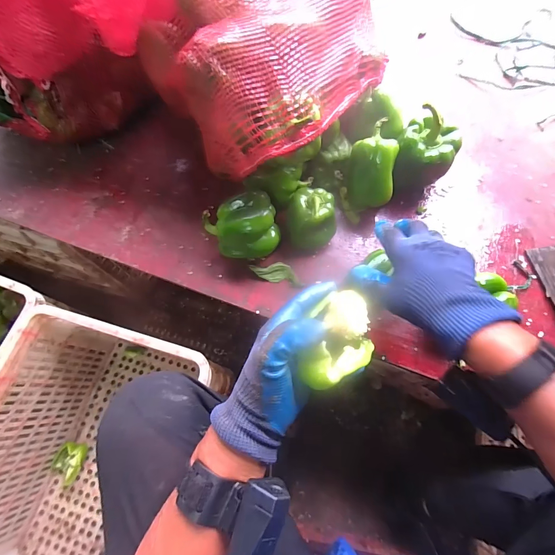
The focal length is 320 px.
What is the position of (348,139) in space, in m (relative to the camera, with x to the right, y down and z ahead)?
(0.111, -0.216, 0.498)

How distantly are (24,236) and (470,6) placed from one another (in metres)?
1.04

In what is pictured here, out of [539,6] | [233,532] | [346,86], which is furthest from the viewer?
[539,6]

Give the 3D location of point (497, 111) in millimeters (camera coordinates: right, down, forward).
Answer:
(393, -296, 565)

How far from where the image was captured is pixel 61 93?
505 mm

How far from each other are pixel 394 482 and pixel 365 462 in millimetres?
67

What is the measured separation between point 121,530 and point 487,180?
0.67 m

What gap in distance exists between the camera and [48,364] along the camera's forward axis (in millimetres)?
634

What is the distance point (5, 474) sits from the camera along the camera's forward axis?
0.60 metres

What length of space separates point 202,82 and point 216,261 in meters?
0.24

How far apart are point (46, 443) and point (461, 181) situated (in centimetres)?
95.9

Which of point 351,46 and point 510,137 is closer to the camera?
point 351,46

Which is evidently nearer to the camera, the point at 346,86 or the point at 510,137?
the point at 346,86

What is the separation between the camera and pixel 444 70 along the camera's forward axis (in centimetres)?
63.1

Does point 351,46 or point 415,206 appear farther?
point 415,206

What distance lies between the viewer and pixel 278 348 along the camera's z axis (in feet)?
0.84

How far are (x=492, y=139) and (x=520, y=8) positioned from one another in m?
0.39

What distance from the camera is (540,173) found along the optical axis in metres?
0.52

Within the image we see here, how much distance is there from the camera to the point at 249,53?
34.9cm

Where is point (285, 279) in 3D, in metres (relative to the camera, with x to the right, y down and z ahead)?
(0.012, 0.003, 0.488)

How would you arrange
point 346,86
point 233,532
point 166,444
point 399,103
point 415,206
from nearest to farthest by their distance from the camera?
1. point 233,532
2. point 166,444
3. point 346,86
4. point 415,206
5. point 399,103

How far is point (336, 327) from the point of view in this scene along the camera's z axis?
0.32m

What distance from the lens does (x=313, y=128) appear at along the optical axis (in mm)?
367
